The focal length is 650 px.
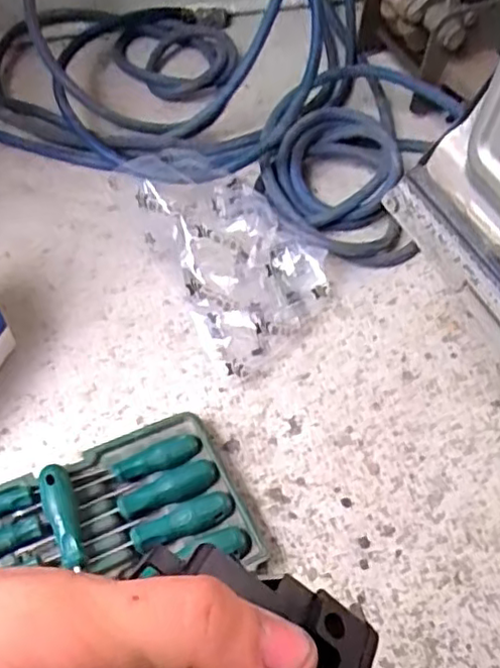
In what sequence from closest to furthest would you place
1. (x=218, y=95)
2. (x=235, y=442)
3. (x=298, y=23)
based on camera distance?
(x=235, y=442)
(x=218, y=95)
(x=298, y=23)

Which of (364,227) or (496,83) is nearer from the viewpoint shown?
(496,83)

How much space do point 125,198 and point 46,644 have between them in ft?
2.571

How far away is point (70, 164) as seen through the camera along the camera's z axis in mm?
885

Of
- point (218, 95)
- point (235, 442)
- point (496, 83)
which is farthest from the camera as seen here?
point (218, 95)

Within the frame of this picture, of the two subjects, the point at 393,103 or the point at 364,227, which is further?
the point at 393,103

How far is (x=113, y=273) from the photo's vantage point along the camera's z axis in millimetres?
794

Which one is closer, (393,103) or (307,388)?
(307,388)

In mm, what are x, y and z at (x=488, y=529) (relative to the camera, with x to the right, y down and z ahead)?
(233, 192, 621)

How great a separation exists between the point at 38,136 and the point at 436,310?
556 mm

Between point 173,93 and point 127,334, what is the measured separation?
0.403 meters

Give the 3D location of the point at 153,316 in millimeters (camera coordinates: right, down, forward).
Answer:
(-112, -18, 761)

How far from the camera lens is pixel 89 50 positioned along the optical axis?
101.9 cm

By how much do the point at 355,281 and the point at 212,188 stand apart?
210 millimetres

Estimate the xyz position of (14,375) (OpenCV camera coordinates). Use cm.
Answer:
(-25.6, 4.7, 70.1)

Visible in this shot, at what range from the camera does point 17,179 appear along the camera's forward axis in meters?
0.869

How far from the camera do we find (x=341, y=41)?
1.119 metres

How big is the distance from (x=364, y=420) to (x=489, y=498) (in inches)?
5.81

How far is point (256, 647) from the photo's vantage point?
12.8 centimetres

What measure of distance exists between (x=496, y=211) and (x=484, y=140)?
1.75 inches

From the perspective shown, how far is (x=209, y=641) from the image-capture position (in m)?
0.123

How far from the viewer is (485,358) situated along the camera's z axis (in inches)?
29.55

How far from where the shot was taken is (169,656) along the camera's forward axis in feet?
0.400
